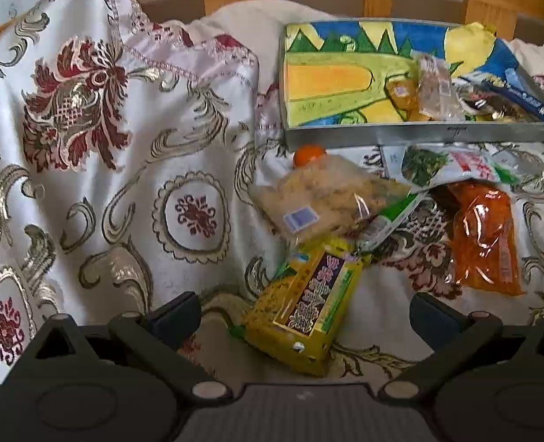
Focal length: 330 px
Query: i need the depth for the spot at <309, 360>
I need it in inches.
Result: About 6.7in.
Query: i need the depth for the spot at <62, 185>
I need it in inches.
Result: About 8.8in.
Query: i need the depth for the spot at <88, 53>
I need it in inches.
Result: About 10.5in.
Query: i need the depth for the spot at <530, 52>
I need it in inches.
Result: About 14.2in.
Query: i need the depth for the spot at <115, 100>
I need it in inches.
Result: About 11.7in.
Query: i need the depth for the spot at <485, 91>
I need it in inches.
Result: About 13.1in.
